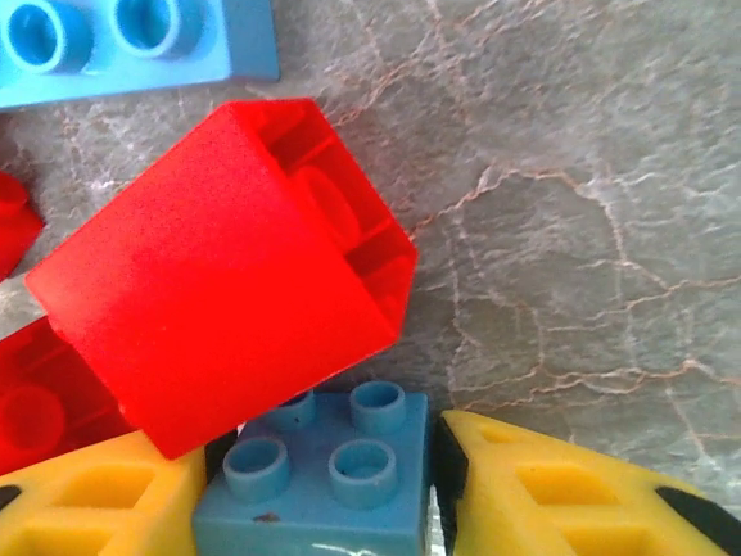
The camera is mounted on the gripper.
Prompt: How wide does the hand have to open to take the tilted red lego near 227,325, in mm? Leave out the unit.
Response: 43

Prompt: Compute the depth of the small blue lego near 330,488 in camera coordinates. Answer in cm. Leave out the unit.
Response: 7.0

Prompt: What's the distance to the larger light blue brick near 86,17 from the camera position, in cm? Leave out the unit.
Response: 6.5

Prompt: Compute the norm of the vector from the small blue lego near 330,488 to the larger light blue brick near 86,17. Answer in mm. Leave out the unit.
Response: 72

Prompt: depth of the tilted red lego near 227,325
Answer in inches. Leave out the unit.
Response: 2.3

